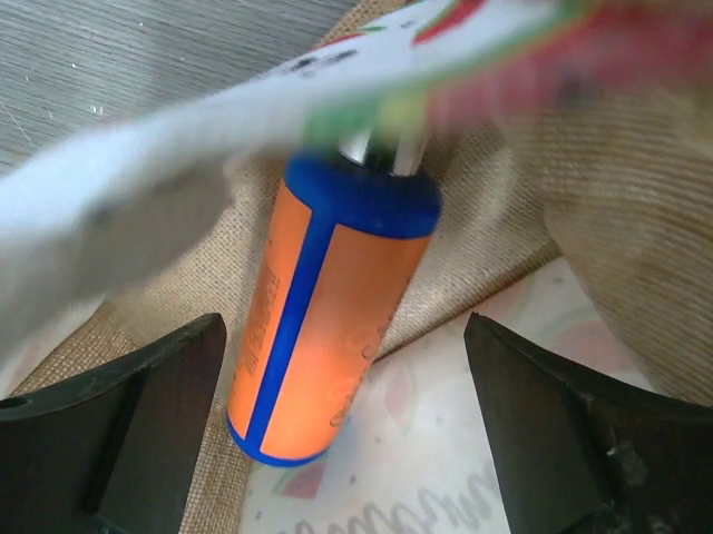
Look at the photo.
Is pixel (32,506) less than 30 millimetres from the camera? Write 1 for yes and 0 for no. 0
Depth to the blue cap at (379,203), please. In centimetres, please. The camera is 12.6 centimetres from the blue cap at (379,203).
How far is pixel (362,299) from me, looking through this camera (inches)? It's roughly 5.5 inches from the lens.
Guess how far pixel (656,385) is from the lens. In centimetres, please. It's 11.1 centimetres away.
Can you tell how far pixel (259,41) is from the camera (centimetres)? Its depth is about 15.5 centimetres.
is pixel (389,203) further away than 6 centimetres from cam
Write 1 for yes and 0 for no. 1
